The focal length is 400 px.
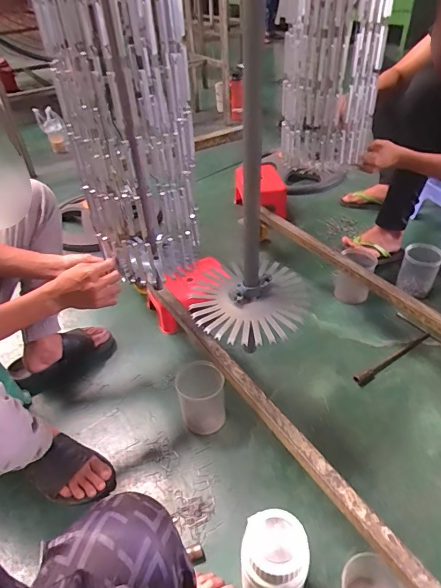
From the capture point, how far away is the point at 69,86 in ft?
2.084

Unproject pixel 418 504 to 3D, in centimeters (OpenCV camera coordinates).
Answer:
(38.5, 40.9, 77.2)

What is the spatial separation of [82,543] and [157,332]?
800 millimetres

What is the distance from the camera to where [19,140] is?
196.9 cm

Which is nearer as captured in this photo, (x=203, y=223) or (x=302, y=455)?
(x=302, y=455)

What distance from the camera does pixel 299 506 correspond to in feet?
2.515

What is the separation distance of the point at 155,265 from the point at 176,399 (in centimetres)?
33.5

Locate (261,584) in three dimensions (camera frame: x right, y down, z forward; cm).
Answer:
(5.5, 39.4, 53.7)

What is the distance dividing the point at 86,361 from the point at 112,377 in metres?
0.091

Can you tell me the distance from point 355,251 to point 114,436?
34.14 inches

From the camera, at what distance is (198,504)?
2.557 feet

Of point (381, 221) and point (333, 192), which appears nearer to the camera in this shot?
point (381, 221)

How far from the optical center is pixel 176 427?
910 mm

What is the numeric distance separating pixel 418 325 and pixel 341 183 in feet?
3.156

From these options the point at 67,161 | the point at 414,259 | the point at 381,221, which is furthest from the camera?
the point at 67,161

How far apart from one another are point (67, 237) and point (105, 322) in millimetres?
425

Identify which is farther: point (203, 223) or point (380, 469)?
point (203, 223)

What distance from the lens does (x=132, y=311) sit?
1209 mm

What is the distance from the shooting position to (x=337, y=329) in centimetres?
112.7

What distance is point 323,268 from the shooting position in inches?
52.40

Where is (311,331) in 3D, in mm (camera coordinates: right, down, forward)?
(254, 104, 1117)

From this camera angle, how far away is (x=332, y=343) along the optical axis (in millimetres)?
1087

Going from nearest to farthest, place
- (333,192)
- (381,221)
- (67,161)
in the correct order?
(381,221) < (333,192) < (67,161)
